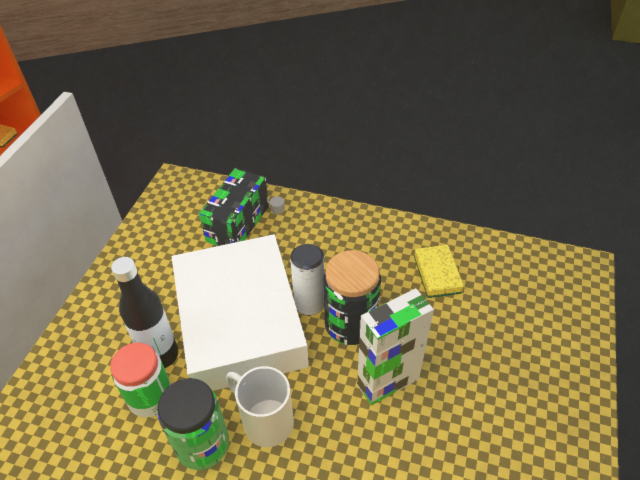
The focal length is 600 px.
> Edge to edge, how wide is the sponge at pixel (438, 271)? Tell me briefly.
6.6 cm or so.
> How wide do my fingers need to spread to hold the jar at pixel (193, 423)? Tell me briefly.
About 7.5 cm, judging by the image.
> Which is nearer to us in this shot, the sponge at pixel (438, 271) or the bottle at pixel (144, 312)? Answer in a sentence.
The bottle is the nearer one.
